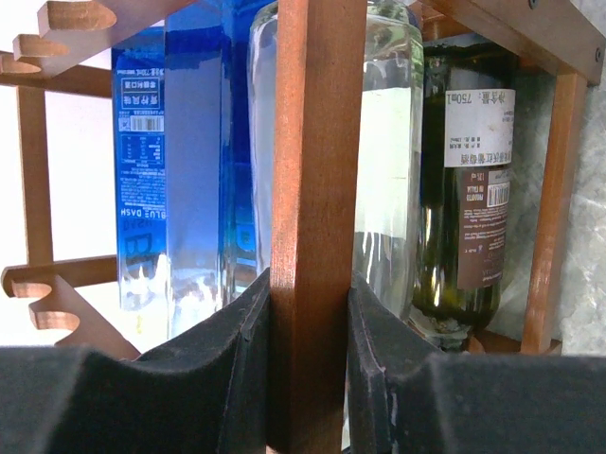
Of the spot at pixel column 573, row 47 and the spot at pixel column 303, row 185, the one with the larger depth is the spot at pixel column 573, row 47.
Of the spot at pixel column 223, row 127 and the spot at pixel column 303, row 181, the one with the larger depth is the spot at pixel column 223, row 127.
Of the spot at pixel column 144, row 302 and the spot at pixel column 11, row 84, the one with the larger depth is the spot at pixel column 11, row 84.
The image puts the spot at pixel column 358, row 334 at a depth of 9 centimeters.
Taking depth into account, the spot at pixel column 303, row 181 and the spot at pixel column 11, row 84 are 42 centimeters apart.
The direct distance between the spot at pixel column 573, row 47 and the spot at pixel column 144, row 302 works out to 33 centimeters.
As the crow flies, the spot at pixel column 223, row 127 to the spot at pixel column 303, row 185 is 14 centimeters.
